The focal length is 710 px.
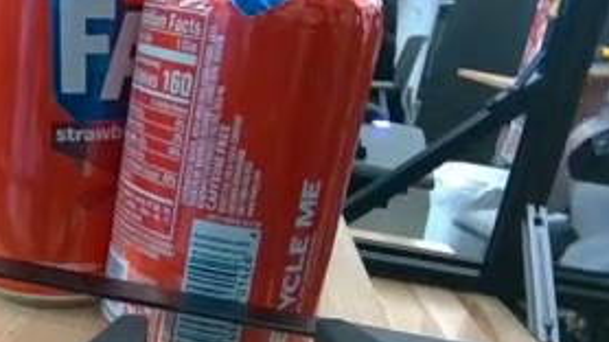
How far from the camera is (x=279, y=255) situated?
0.631ft

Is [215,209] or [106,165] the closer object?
[215,209]

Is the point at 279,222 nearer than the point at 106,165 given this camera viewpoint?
Yes

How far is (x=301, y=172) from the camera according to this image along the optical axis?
188 millimetres

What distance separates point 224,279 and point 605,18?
65.9cm

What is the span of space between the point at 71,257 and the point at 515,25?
11.315 ft

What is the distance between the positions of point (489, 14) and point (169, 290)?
11.523ft

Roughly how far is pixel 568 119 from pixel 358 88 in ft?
2.042

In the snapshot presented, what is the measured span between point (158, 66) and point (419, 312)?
1.861 feet

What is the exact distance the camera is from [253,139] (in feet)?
0.596

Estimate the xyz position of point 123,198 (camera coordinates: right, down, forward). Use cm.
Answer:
(-5.2, 0.8, 20.0)

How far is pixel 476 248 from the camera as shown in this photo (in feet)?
2.913

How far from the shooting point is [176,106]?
18.3cm

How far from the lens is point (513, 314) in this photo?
0.784 metres

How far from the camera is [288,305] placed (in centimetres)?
19.8

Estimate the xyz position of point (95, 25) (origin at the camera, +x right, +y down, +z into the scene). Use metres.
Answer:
(-0.061, -0.043, 0.204)

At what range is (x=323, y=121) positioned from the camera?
0.617 feet

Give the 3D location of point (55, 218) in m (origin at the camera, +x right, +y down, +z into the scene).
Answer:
(-0.078, 0.015, 0.213)

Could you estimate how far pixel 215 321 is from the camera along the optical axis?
0.188m

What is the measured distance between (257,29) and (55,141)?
7.6 centimetres
